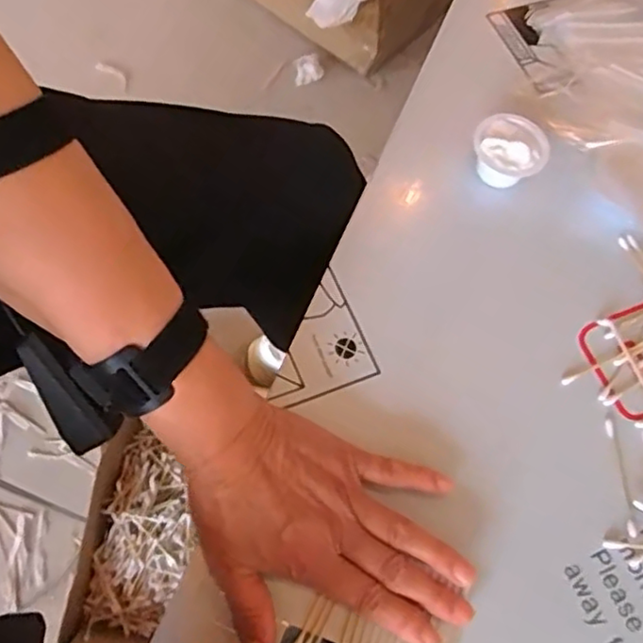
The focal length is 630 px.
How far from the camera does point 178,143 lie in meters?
0.439

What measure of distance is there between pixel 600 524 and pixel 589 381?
90 mm

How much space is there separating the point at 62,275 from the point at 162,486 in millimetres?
528

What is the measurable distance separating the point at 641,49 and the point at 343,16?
0.580 meters

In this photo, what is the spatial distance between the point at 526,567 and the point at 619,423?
0.113m

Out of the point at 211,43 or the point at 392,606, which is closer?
the point at 392,606

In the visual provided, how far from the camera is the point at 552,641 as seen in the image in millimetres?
349

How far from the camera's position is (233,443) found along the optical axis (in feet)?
1.078

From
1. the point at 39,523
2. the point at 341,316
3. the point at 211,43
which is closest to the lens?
the point at 341,316

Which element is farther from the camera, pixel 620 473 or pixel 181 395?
pixel 620 473

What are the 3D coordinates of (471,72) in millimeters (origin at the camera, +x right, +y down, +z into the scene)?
(123, -204, 513)

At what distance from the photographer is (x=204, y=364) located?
325 millimetres

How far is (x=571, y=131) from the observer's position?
1.591 ft

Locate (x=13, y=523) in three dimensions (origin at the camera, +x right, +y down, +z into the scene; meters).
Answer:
(-0.372, 0.244, 0.757)

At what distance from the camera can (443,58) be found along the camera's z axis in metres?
0.519

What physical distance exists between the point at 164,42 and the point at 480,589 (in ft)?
5.421

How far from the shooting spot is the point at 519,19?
1.765 feet

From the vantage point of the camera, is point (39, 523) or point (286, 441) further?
point (39, 523)

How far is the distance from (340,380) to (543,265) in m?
0.169

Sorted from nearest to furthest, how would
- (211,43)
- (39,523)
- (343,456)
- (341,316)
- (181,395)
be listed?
(181,395), (343,456), (341,316), (39,523), (211,43)

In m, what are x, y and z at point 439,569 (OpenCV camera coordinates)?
(0.064, 0.134, 0.339)

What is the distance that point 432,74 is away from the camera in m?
0.514

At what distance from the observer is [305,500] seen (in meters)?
0.337
